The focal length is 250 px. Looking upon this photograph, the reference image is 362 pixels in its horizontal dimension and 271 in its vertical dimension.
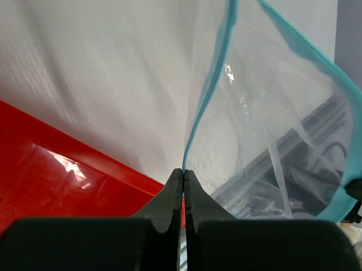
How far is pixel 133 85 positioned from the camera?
263 mm

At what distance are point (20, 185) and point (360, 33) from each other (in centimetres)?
69.1

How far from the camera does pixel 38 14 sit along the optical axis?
7.85 inches

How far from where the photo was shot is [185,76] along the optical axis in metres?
0.301

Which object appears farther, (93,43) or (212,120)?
(212,120)

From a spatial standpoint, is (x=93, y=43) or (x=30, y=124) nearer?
(x=30, y=124)

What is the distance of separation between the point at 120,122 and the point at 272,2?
290mm

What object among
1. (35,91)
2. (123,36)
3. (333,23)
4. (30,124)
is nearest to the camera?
(30,124)

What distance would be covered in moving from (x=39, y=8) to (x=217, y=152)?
272 mm

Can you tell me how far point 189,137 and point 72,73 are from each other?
0.164m

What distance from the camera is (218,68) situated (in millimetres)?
341

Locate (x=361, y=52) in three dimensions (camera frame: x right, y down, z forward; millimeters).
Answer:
(419, -193, 559)

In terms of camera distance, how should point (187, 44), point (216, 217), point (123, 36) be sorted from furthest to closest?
point (187, 44) > point (123, 36) > point (216, 217)

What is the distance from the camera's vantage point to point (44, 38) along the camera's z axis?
0.676 ft

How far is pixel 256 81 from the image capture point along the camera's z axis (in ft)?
1.281

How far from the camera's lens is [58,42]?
8.36 inches

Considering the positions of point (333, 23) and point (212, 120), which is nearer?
point (212, 120)

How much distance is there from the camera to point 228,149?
0.384 m

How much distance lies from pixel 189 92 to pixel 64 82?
0.146 meters

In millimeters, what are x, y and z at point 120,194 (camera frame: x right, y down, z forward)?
(-69, 67, 280)

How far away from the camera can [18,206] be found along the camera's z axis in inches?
8.59

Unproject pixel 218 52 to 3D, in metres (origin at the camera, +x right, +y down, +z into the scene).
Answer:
(0.052, -0.113, 0.336)

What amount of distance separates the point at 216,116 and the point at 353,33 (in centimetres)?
44.5
